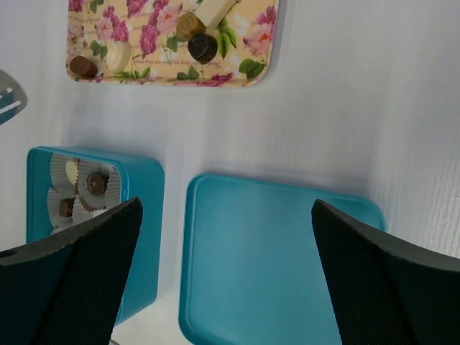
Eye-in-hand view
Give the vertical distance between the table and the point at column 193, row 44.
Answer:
0.017 m
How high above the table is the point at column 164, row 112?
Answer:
0.000 m
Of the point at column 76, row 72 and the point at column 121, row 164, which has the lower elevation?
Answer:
the point at column 76, row 72
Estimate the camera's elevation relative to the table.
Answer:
0.244 m
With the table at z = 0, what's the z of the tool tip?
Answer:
0.116 m
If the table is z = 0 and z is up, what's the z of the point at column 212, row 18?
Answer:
0.019 m
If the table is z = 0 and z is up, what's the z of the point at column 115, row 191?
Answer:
0.020 m
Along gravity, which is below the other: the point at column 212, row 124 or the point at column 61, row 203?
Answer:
the point at column 212, row 124
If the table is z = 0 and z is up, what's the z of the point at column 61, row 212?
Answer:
0.022 m
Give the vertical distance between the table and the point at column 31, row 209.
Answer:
0.053 m
